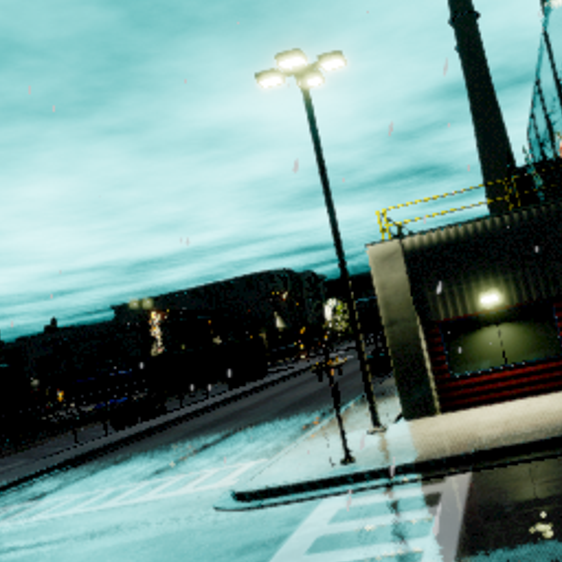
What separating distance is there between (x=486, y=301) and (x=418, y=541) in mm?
9673

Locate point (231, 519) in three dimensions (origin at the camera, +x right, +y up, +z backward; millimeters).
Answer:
(-831, -4543, -13775)

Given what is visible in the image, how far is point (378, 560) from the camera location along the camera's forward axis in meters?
9.34

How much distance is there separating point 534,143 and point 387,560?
4954 cm

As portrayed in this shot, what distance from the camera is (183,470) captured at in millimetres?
21242

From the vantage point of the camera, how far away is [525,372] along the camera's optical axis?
17964 mm

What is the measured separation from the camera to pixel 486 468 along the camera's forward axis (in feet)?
41.5

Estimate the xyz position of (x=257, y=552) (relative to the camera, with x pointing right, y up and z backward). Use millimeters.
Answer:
(-271, -4211, -11170)

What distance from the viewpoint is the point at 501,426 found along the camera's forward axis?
48.8 ft

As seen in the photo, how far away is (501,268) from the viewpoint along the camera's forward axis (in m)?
18.2

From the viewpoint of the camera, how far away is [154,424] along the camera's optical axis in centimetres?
3700

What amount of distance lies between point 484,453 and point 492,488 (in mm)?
1742

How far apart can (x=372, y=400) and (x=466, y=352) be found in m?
2.91

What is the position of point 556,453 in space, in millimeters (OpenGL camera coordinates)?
(5055, -3142, -12268)

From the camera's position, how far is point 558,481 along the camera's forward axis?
1076 cm

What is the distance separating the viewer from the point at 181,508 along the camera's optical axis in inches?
629
